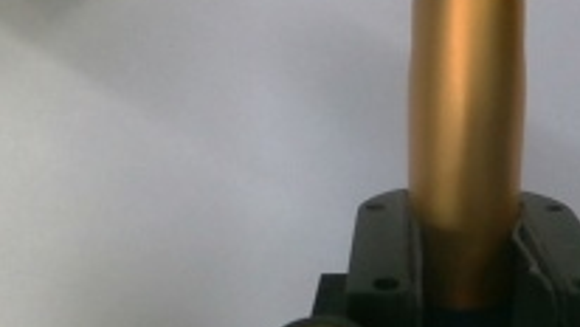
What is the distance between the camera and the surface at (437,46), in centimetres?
About 7.1 cm.
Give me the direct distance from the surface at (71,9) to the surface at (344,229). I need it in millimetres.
About 101 mm.
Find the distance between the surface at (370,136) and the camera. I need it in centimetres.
About 16.6 cm.
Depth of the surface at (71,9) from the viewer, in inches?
About 7.5 in.
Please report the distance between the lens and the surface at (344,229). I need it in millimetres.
About 163 mm.
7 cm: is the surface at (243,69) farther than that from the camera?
Yes.
